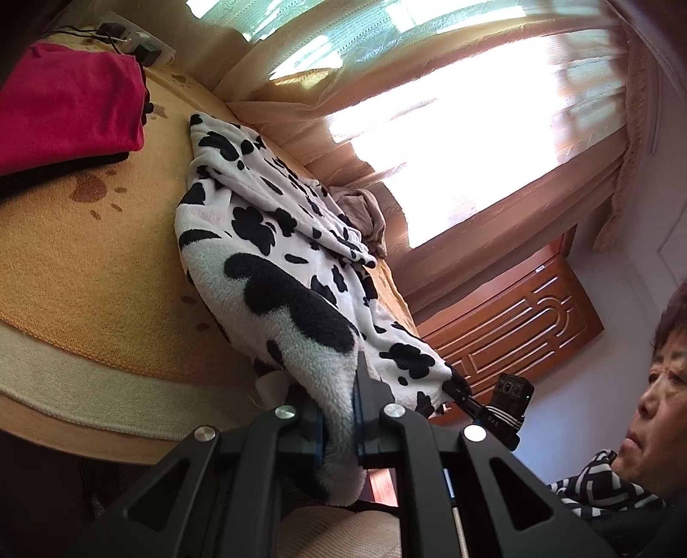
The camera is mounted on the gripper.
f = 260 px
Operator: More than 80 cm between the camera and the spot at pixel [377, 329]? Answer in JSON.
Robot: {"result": false}
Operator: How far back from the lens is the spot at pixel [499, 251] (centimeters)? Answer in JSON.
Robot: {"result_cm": 111.2}
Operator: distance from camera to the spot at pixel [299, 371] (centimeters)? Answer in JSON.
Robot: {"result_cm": 9.2}
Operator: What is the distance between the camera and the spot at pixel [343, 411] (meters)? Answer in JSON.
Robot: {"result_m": 0.083}
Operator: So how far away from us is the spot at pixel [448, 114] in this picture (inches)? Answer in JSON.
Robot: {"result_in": 23.5}
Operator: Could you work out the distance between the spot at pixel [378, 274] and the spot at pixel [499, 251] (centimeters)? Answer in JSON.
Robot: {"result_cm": 77.6}
